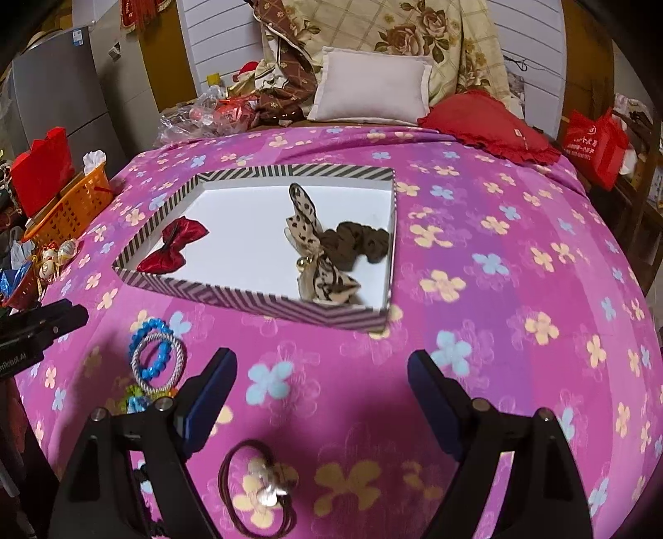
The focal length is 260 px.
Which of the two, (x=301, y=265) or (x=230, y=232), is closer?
(x=301, y=265)

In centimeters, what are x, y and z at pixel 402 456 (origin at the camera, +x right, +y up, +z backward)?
(5.5, -11.4, -13.3)

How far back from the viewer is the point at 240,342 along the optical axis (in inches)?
8.07

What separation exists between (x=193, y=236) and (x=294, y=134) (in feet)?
1.25

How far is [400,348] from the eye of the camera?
186mm

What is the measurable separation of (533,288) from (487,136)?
46.1 cm

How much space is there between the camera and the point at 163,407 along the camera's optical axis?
67mm

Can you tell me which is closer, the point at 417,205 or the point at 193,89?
the point at 417,205

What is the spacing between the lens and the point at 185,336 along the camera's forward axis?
214mm

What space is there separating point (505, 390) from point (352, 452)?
12.7 cm

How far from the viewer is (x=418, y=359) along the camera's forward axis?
101mm

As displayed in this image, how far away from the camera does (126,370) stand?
19.1cm

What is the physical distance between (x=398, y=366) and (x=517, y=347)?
0.371ft

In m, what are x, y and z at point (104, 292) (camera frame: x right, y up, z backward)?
(-0.313, -0.013, -0.271)

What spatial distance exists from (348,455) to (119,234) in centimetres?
51.0

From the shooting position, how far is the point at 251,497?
0.400ft

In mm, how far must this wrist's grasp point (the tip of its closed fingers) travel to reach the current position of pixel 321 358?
64

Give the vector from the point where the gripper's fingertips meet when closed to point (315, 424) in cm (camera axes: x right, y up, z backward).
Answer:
(-0.4, -6.1, -2.7)

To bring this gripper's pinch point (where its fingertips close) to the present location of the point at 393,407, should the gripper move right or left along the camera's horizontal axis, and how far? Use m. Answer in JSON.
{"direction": "right", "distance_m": 0.050}

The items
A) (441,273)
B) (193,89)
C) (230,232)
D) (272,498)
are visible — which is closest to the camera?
(272,498)

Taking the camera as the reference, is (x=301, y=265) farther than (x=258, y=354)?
Yes

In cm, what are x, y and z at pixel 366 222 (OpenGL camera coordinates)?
(5.5, 7.1, -28.6)

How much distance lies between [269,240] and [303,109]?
734mm

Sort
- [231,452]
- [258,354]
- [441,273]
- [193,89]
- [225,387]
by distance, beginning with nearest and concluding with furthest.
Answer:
1. [225,387]
2. [231,452]
3. [258,354]
4. [441,273]
5. [193,89]

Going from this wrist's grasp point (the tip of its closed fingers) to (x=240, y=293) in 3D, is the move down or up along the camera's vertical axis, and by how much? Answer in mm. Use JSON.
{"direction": "up", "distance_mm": 29}

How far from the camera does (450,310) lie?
0.659 ft

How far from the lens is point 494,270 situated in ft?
0.73
